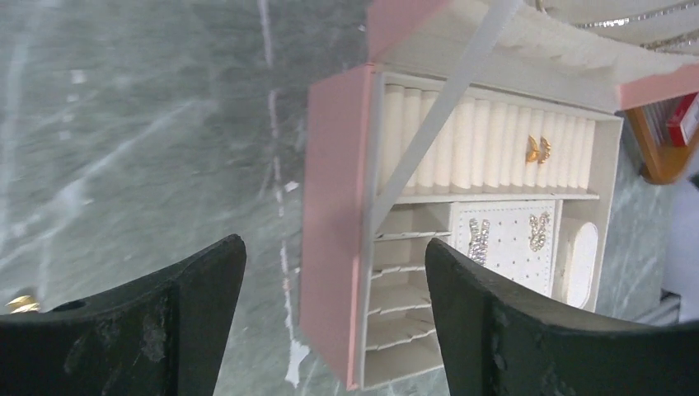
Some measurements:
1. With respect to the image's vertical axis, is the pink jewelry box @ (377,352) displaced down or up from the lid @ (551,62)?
Down
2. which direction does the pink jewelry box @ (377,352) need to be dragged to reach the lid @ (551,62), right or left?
Right
